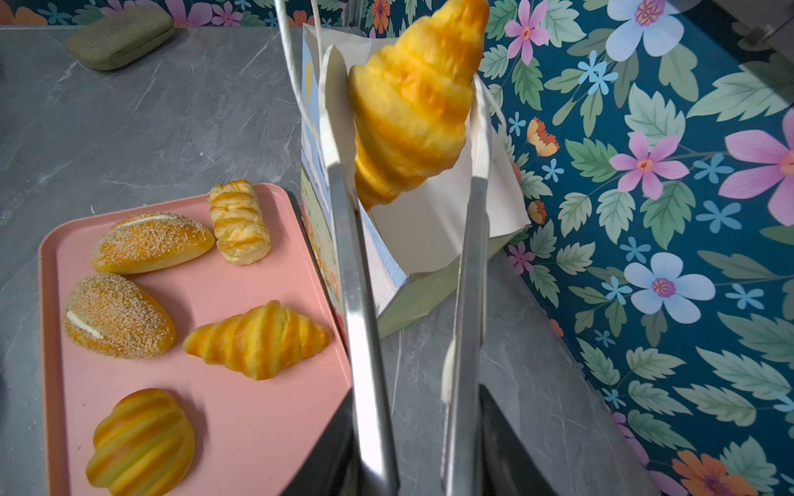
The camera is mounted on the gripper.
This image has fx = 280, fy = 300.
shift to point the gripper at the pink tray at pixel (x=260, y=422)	left 17.3 centimetres; down 22.7 centimetres
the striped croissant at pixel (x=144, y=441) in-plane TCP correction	left 24.3 centimetres; down 17.8 centimetres
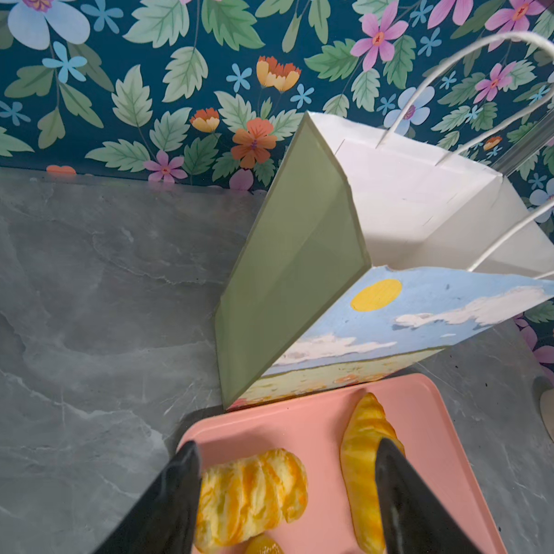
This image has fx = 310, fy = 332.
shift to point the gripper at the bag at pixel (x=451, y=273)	right 9.2 centimetres; up 1.3 centimetres
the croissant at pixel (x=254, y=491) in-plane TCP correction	left 2.9 centimetres; down 19.1 centimetres
